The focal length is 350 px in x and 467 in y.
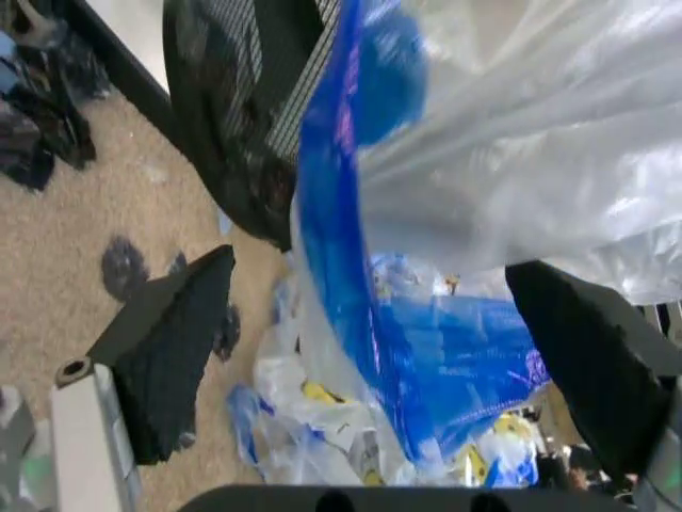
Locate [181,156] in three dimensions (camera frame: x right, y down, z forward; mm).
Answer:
(-261, -124, 566)

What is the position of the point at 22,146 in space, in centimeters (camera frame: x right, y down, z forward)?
(-32.1, -8.4, 34.6)

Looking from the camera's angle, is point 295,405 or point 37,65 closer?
point 37,65

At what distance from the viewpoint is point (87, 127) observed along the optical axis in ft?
1.362

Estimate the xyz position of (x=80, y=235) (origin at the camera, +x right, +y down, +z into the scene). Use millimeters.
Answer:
(-297, -19, 391)

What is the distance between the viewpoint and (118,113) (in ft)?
1.541

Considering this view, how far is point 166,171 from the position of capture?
53.2 centimetres

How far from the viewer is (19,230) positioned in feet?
1.111

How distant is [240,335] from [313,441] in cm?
18.7

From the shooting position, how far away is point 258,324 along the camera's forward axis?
0.665m

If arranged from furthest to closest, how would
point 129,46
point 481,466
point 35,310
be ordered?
point 481,466 > point 129,46 > point 35,310

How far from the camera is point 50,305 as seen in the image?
1.144 ft

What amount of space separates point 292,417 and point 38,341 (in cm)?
33.8

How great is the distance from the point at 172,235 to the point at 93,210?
0.378 ft

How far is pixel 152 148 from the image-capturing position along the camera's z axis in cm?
51.4

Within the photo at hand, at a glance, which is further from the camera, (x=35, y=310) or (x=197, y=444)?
(x=197, y=444)

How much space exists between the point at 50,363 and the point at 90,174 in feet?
0.571

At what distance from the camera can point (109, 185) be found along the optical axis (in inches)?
17.21

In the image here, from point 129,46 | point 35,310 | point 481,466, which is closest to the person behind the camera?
point 35,310

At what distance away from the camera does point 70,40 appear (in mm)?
412

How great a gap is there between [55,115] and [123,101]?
0.346ft

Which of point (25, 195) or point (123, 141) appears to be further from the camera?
point (123, 141)

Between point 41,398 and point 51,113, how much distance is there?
22.9 centimetres
